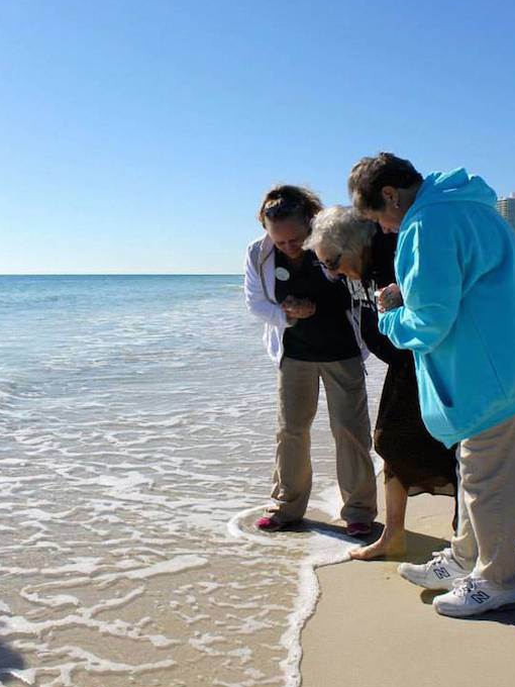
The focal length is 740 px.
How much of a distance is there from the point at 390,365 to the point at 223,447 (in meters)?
2.96

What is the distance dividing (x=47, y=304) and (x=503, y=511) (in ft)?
110

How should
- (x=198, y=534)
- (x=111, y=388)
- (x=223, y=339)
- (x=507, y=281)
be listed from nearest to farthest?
(x=507, y=281) → (x=198, y=534) → (x=111, y=388) → (x=223, y=339)

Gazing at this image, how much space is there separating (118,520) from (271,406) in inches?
144

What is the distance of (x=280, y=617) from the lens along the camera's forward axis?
3.12 metres

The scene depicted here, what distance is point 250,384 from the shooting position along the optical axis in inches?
367

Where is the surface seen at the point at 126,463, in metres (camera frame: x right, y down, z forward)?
(-1.01, 0.92, 5.69)

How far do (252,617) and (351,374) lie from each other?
4.72 ft

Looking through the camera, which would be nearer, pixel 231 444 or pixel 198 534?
pixel 198 534

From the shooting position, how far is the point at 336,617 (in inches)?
120

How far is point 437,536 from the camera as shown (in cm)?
396

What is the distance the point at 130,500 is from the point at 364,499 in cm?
159

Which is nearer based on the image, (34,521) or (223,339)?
(34,521)

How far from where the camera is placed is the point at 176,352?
1336 cm

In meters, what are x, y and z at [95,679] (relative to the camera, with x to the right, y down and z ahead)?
(-0.59, 1.22, 2.68)

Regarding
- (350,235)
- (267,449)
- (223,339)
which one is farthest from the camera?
(223,339)

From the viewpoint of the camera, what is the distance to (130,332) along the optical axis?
1780cm

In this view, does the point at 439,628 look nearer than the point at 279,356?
Yes

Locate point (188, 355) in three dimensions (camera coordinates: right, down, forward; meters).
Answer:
(-1.19, 0.20, 12.76)

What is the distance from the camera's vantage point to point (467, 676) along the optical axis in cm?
249

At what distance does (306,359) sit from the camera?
4.09 metres

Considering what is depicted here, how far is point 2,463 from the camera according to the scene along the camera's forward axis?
574cm

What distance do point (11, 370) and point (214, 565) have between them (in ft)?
26.4
